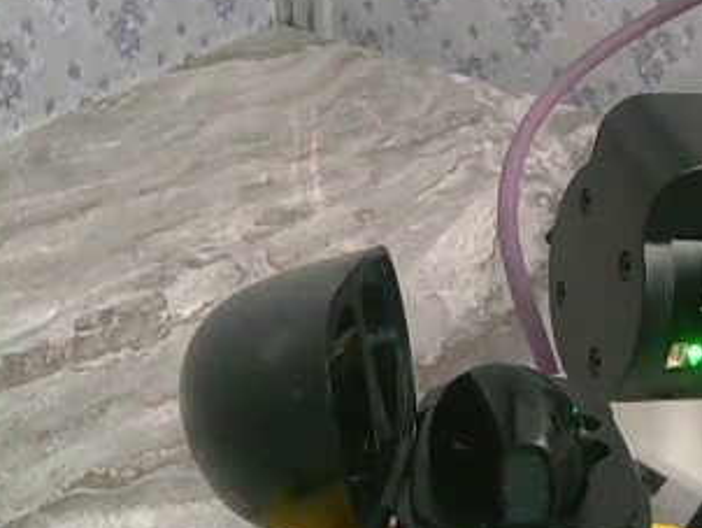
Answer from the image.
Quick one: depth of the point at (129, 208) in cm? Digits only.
60.8
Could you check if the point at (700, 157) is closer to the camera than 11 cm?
No
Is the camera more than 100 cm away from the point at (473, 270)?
No
